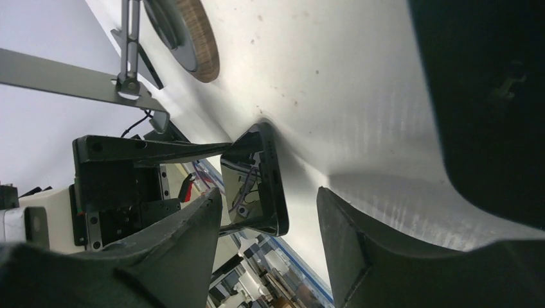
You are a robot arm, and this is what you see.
distance from camera to point (380,216) (cm)?
approx. 12.9 cm
In this picture, how far from the camera is point (121,172) (cm)?
approx. 24.1 cm
How far away does point (95,201) sit from the point where this was shot (cm)?
approx. 22.0 cm
Could you check which is nearer to the camera, point (82,149) or point (328,33)?
point (328,33)
what is distance of point (409,167) to the camera
Report lengths in cm.
approx. 9.5 cm
Please tell me the depth of point (237,154) as seen from the camera. Report lengths in cm.
approx. 20.0 cm
